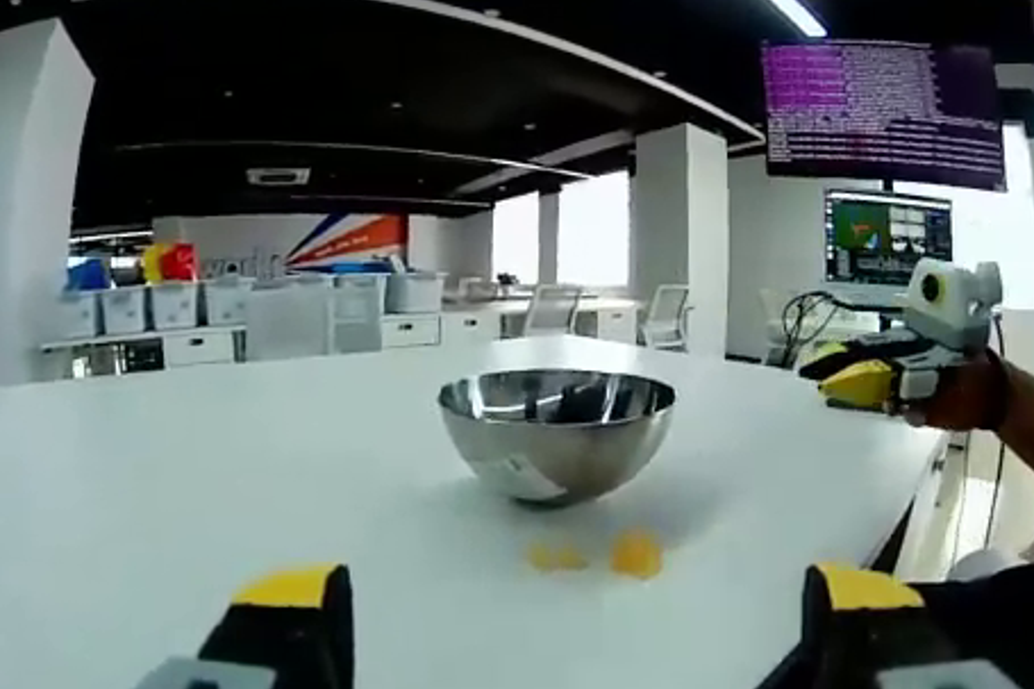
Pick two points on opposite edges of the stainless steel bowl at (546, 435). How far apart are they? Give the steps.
True size ≈ 15.7 cm
Edge pixels: (451, 436), (664, 436)
Size in pixels = 664 - 451 = 213 px
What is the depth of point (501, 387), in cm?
44.7
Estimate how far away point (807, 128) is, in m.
0.948
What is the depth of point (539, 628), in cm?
22.6
